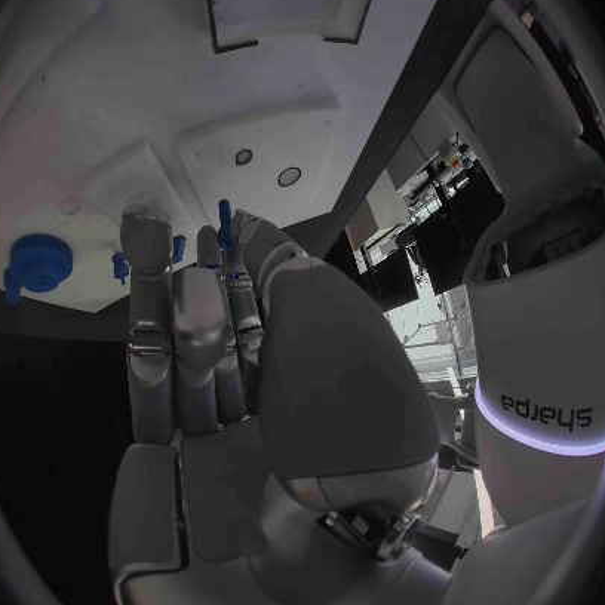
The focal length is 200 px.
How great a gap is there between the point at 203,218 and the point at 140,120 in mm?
102

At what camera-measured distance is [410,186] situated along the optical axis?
3.251ft

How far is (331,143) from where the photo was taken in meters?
0.153

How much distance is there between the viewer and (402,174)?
92.4 centimetres

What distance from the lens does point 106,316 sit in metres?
0.229

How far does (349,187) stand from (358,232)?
4.347 feet

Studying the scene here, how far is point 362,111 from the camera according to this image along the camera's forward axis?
131mm

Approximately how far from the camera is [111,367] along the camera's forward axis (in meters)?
0.470

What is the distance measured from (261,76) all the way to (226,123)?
0.102ft

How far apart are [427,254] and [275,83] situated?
50.06 inches

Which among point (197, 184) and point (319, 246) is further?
point (319, 246)

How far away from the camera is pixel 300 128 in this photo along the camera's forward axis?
0.120 meters

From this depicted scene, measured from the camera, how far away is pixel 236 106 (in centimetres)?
9.1

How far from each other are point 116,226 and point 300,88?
0.531 feet

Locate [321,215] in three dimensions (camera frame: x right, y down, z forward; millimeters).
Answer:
(29, -105, 292)

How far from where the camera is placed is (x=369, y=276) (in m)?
1.549

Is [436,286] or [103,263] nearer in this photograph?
[103,263]

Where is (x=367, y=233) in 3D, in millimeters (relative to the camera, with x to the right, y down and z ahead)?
(497, -416, 1456)

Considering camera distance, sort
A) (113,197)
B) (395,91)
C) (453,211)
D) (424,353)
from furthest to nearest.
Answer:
(424,353)
(453,211)
(395,91)
(113,197)

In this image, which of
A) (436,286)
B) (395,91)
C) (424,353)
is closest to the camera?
(395,91)

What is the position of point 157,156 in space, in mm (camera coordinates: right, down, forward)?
(-88, -73, 90)

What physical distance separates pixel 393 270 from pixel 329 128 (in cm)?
158.9

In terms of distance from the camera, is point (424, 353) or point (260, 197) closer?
point (260, 197)
